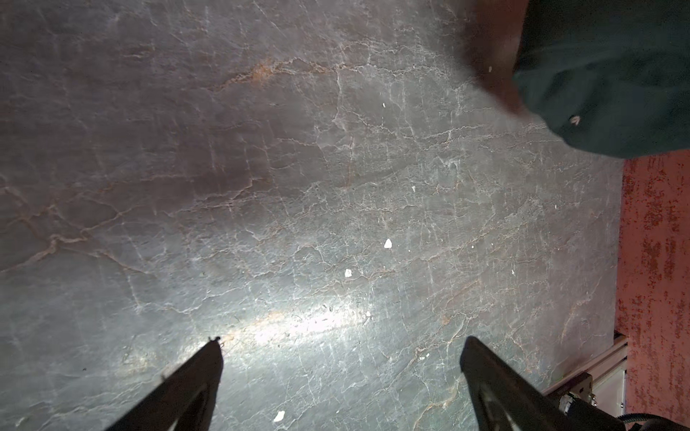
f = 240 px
Query: Straight-line distance, the surface at column 340, row 309 to the surface at column 231, row 18 (millimetres)? A rough figure will do. Return JSON.
Result: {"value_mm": 221}
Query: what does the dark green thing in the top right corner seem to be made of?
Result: it looks like it's made of fabric.
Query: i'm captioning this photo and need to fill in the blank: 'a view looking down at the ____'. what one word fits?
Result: floor
Query: Tell me the distance from the viewpoint to the spot at pixel column 615, row 74. Give it in millimetres. A rough figure will do. Return JSON.
Result: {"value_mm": 210}
Query: Give me the direct distance from the surface at column 310, row 146 to the spot at pixel column 615, row 74. Give it in millimetres. A rough figure will do. Return JSON.
Result: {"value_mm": 271}
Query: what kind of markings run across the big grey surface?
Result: it has thin, pale, crack-like lines branching all over it.
Query: What distance separates the surface at column 579, row 237 from the camera (millimetres)? A rough figure will do. Return JSON.
Result: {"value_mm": 422}
